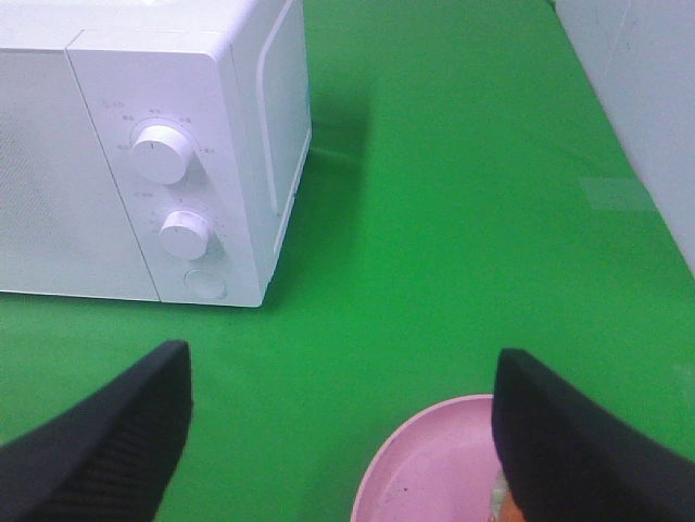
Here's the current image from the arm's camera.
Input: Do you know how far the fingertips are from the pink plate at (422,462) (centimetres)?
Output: 28.9 centimetres
